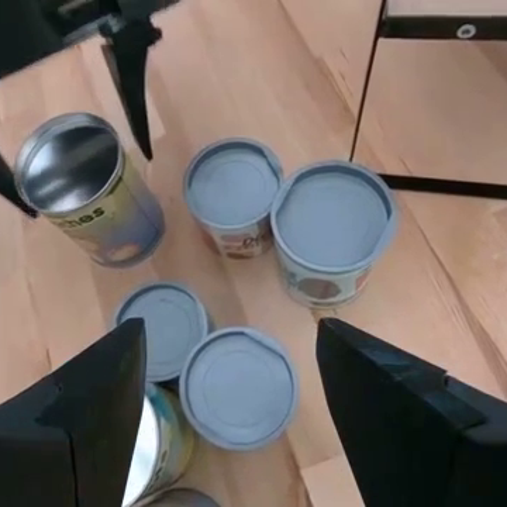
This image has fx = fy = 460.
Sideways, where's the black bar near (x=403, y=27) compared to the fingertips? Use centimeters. right by 8.2 centimeters
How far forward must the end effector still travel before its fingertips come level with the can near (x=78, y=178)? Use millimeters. 166 millimeters
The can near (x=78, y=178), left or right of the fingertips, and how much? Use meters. left by 0.078 meters
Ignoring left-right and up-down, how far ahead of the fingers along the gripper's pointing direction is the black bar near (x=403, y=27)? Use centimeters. 13.0 centimeters
